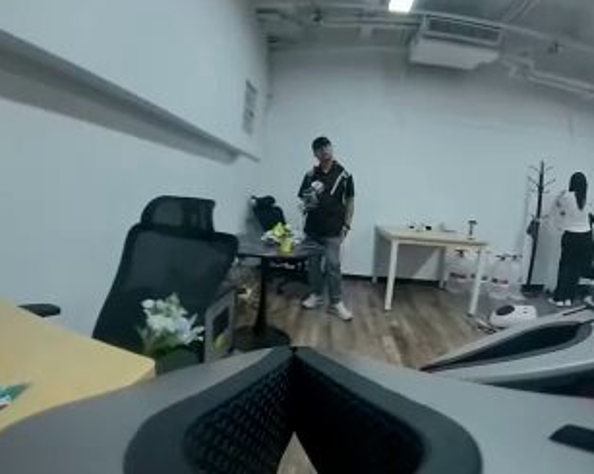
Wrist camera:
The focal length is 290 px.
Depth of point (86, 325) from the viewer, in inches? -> 47.7 inches.
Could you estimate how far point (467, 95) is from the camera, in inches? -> 127.9 inches.
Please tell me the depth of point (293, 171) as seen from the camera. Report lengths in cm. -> 364.2 centimetres.
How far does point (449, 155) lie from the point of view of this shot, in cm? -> 340.5 centimetres.
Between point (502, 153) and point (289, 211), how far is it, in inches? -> 115.6 inches.
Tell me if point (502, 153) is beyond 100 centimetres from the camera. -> Yep.
